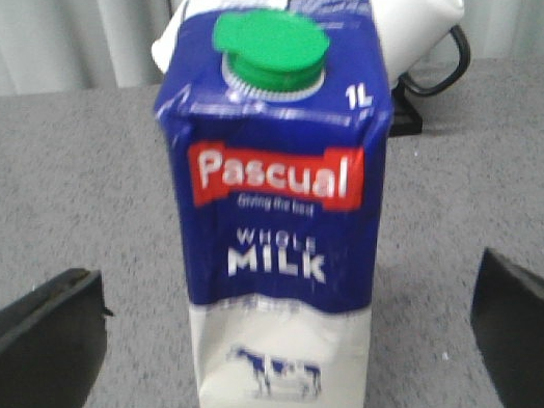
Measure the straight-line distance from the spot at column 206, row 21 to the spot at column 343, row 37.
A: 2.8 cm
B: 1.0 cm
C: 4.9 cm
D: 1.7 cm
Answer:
C
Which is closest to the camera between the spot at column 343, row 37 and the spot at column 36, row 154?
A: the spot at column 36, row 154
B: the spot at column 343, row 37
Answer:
B
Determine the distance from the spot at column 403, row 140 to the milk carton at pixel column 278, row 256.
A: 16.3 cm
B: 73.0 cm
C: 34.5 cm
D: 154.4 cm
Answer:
C
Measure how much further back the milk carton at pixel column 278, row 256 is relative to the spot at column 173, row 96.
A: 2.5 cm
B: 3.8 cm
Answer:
A
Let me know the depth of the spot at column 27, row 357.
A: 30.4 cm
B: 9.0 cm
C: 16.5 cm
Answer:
B
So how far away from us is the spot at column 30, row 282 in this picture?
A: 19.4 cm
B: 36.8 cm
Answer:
B
